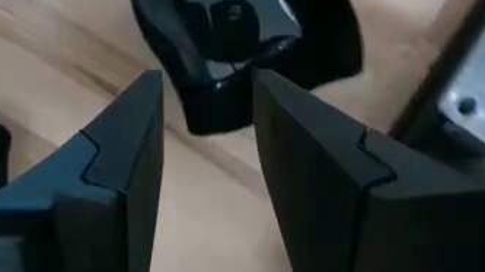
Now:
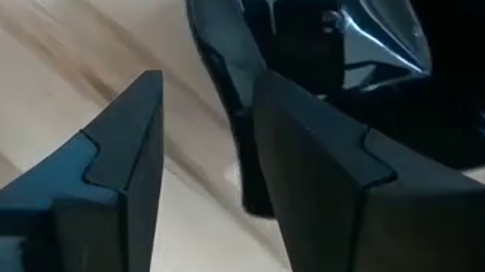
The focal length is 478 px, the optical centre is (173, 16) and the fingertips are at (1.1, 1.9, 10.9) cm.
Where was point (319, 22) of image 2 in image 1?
[227, 14]
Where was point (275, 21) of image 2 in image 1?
[211, 18]
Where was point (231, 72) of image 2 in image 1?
[183, 57]
